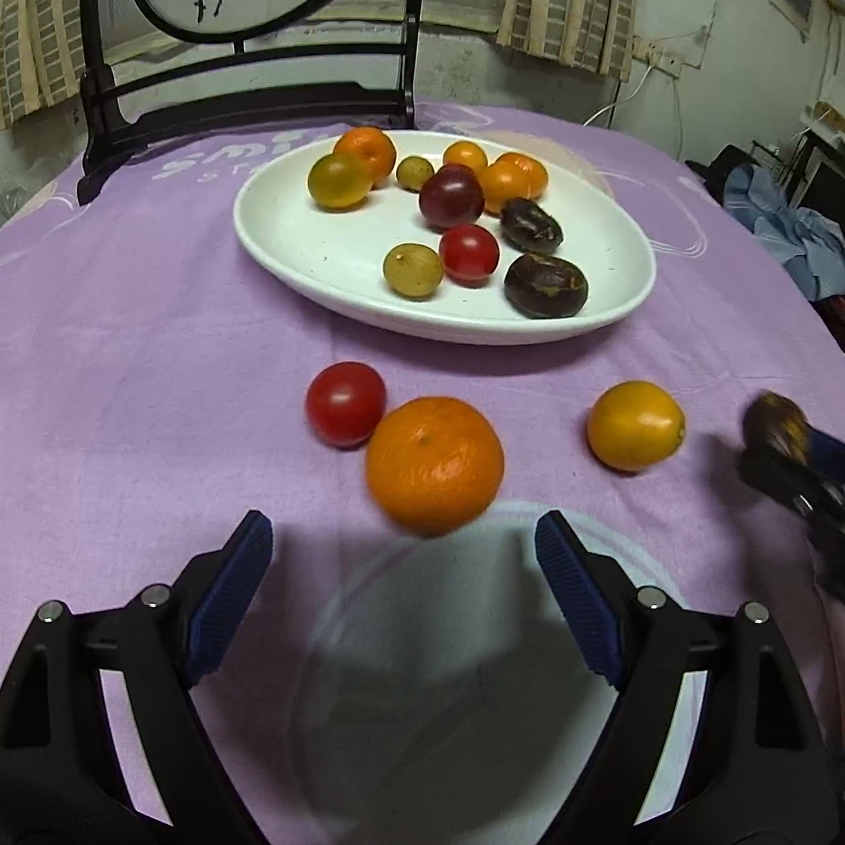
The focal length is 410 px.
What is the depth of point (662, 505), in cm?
14.4
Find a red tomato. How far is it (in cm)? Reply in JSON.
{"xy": [345, 404], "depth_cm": 13.6}
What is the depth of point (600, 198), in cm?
24.9
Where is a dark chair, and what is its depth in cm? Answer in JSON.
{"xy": [244, 114], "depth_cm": 32.1}
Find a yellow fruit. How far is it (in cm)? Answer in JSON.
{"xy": [635, 425], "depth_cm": 13.4}
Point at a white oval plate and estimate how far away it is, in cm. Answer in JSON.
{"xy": [304, 246], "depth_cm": 21.4}
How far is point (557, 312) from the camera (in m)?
0.18
